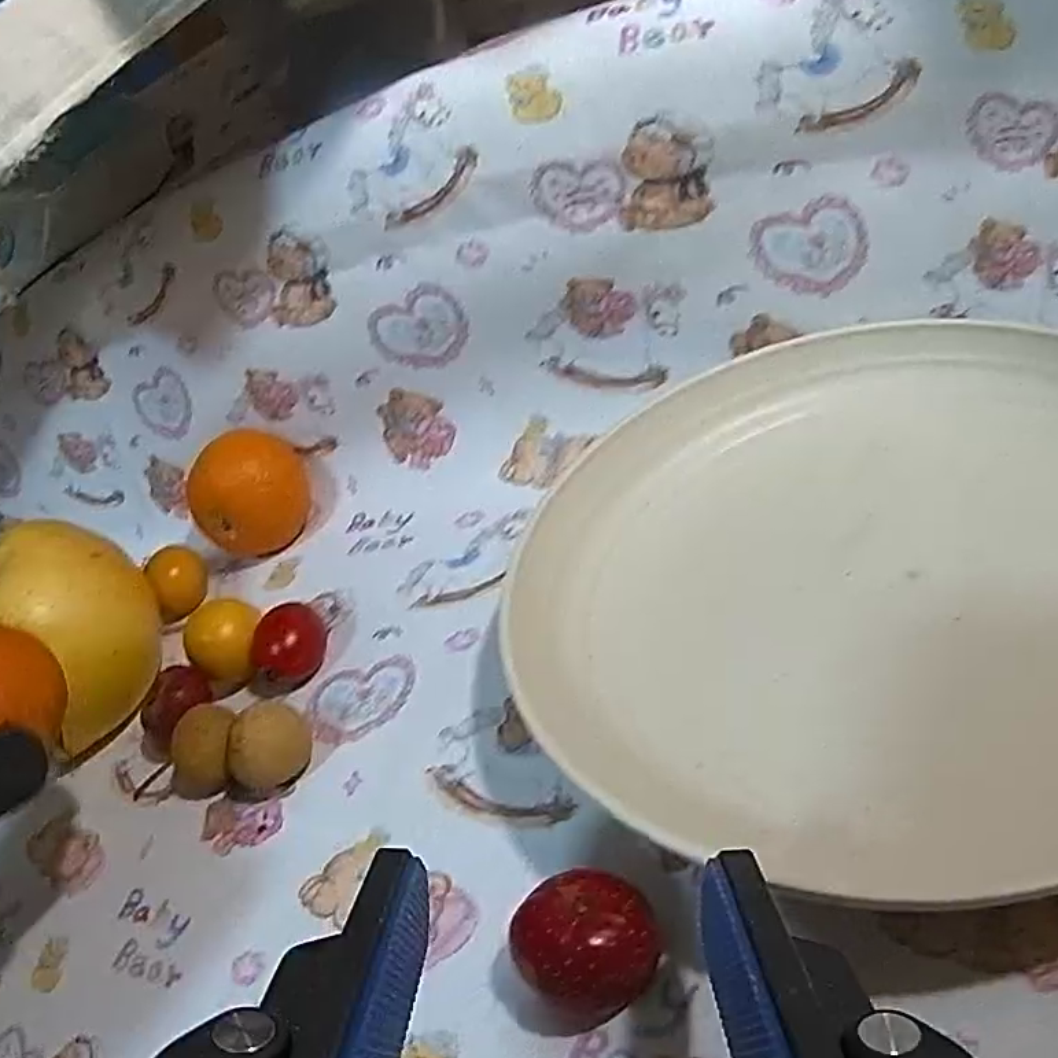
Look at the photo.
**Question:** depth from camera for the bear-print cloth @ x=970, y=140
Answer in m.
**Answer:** ~0.188 m

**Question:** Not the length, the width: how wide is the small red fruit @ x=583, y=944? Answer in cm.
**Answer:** ~2.6 cm

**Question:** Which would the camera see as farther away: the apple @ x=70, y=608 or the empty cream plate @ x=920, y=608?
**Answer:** the apple

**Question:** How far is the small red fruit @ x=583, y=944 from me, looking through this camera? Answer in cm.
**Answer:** ~13.9 cm

